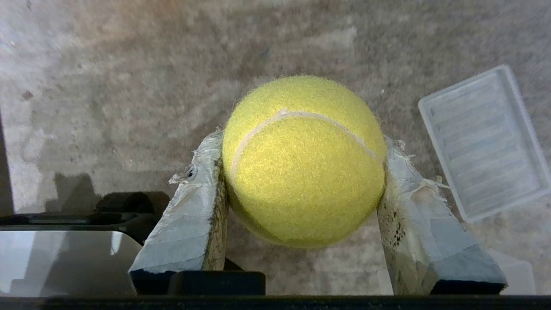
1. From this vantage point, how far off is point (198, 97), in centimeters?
Roughly 58.2 cm
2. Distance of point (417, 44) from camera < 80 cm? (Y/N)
Y
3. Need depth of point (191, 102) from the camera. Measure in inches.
Roughly 23.0 in
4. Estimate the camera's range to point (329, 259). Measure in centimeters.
Roughly 58.9 cm
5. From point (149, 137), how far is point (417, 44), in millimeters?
Roughly 582 mm
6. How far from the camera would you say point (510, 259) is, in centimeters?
Roughly 56.2 cm
